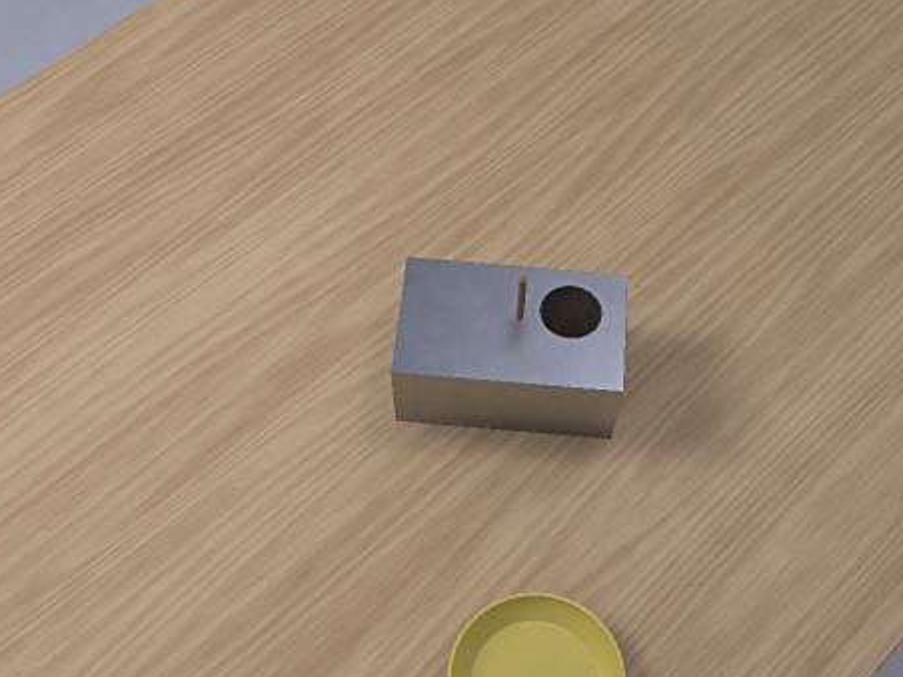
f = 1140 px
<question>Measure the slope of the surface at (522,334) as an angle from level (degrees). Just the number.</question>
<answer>0</answer>
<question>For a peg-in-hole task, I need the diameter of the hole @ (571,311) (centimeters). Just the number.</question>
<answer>4.2</answer>
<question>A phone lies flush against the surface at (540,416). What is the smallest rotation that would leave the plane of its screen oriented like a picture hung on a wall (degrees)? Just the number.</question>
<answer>0</answer>
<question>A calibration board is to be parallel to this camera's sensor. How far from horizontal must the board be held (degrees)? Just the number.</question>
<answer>31</answer>
